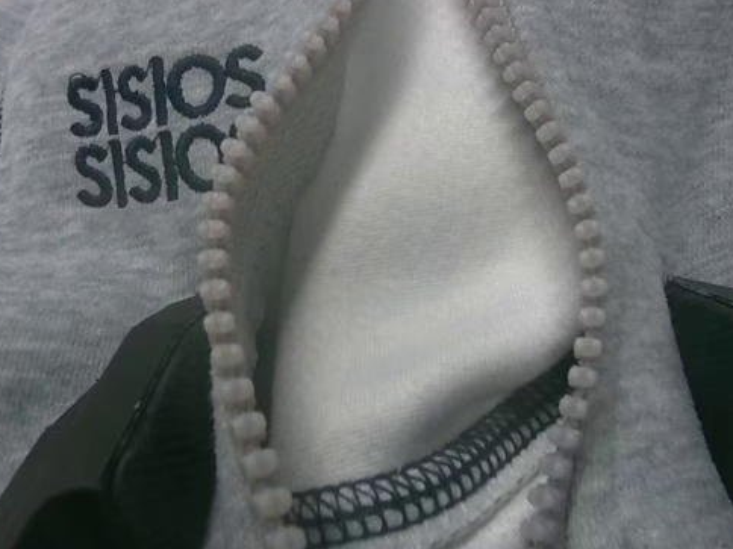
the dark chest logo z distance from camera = 10.1 cm
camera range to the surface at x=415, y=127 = 8.8 cm
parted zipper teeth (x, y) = x=215, y=262
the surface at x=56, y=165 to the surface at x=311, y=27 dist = 5.0 cm
